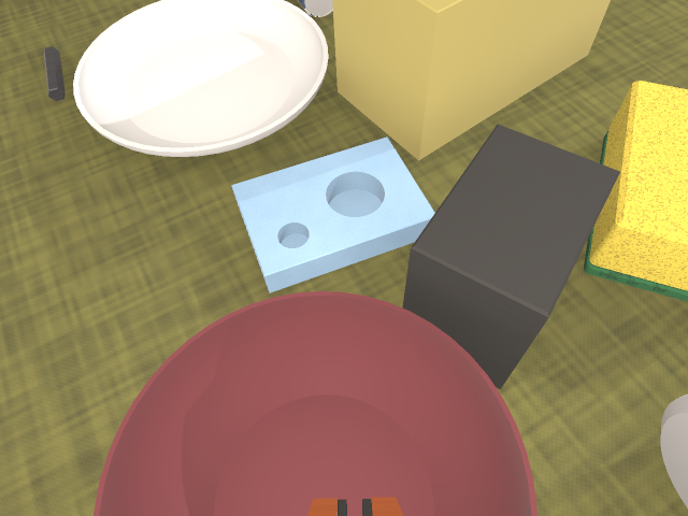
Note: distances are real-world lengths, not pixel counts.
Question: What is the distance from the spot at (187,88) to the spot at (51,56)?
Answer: 9 centimeters

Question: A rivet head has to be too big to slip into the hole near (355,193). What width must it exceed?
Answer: 3 centimeters

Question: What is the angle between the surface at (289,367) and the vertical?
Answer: 40°

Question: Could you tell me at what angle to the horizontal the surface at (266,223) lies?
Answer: 0°

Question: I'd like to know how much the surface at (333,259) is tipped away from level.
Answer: 90°

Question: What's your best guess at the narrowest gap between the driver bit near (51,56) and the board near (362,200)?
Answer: 13 centimeters

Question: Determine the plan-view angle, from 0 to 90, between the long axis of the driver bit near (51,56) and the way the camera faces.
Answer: 18°

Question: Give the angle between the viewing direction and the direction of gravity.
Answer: 33°

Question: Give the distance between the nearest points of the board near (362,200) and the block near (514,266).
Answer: 1 centimeter

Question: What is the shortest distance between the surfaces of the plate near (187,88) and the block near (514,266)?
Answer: 10 centimeters

